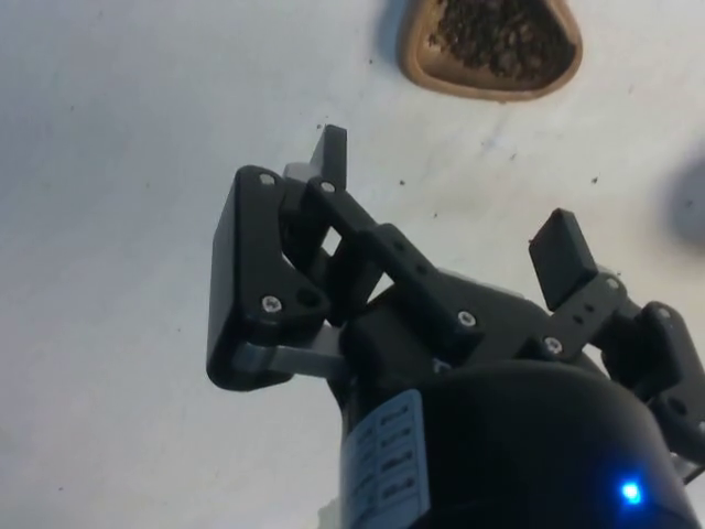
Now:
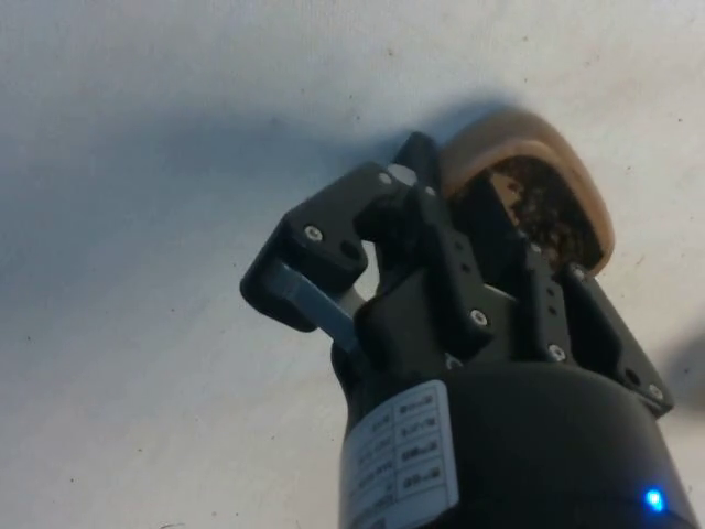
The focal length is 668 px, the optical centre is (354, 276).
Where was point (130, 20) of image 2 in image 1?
out of view
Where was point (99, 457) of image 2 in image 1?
[201, 306]
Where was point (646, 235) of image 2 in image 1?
[631, 64]
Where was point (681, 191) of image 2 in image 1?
[654, 20]
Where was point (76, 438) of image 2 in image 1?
[183, 285]
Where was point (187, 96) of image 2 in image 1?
out of view
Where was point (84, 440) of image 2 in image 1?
[189, 287]
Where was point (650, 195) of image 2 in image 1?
[629, 25]
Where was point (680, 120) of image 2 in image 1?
out of view
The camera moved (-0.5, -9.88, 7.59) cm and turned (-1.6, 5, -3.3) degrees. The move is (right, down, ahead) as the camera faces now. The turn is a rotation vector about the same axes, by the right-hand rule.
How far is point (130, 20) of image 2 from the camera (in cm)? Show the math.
In image 1: out of view, so can't triangulate
Estimated depth ≈ 21.2 cm
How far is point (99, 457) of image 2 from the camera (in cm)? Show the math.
In image 1: (201, 306)
Lens distortion: small
With the camera's turn undone = (201, 306) rotated by (1.6, -5, 3.3) degrees = (137, 277)
Disparity in y = 277 - 457 = -180 px
Pixels from centre = 277 - 276 = 1 px
Depth = (focal length × move down - pixels from centre × move ahead) / disparity = (668 × (-9.88) - 1 × 7.59) / (-180) = (-6599.84 - 7.59) / (-180) = -6607.43 / (-180) = 36.7 cm
